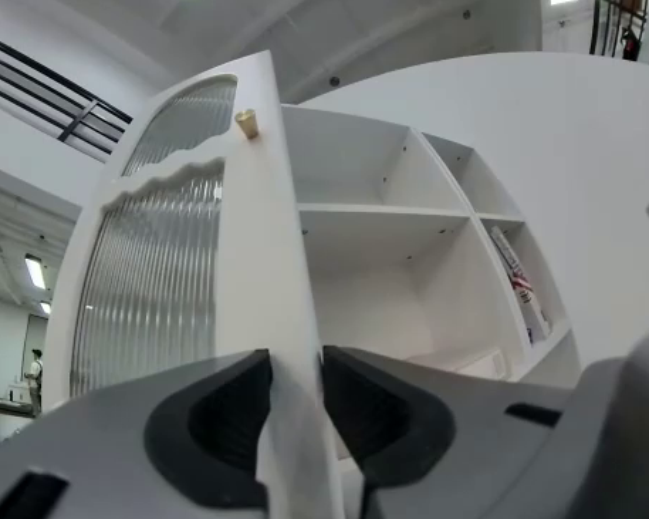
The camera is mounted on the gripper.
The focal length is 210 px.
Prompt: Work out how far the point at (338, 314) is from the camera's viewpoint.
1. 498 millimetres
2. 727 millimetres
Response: 1

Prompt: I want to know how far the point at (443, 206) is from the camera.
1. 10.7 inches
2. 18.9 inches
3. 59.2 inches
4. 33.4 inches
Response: 2

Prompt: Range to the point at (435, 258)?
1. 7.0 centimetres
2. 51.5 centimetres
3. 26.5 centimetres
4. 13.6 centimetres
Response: 2

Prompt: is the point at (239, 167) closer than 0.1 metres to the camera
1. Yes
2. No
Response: 2

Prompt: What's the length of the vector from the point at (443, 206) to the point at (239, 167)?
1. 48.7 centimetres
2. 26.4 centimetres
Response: 1

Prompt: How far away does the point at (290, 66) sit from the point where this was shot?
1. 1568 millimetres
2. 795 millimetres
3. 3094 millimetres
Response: 3

